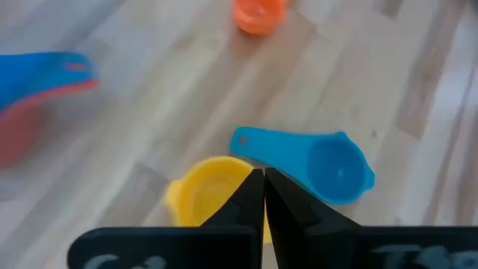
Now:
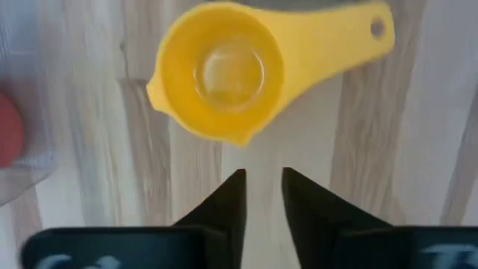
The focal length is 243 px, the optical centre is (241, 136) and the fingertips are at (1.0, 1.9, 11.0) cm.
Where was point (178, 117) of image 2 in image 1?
[179, 216]
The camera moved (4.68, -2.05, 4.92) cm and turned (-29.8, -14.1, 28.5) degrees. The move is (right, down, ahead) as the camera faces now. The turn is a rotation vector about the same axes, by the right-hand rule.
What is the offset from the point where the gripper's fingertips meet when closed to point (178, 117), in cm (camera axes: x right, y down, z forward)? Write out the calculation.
Match in image 1: (179, 216)
Lens distortion: small
With the camera's turn undone = (179, 216) rotated by (29.8, 14.1, -28.5) degrees = (253, 94)
Disparity in x = 253 - 178 = 75 px
Pixels from centre = 253 - 241 = 12 px
Depth = (focal length * move right - pixels from centre * move ahead) / disparity = (243 * 4.68 - 12 * 4.92) / 75 = (1137.24 - 59.04) / 75 = 1078.2 / 75 = 14.4 cm
Right of the camera = (x - centre x) * depth / focal length = (178 - 241) * 14.4 / 243 = -3.7 cm
Down from the camera = (y - centre y) * depth / focal length = (117 - 136) * 14.4 / 243 = -1.1 cm
Offset = (right, down, depth) - fingertips = (-3.7, -1.1, 14.4) - (1.0, 1.9, 11.0) = (-4.7, -3.0, 3.4) cm
Would the fingertips close on that exact spot? no
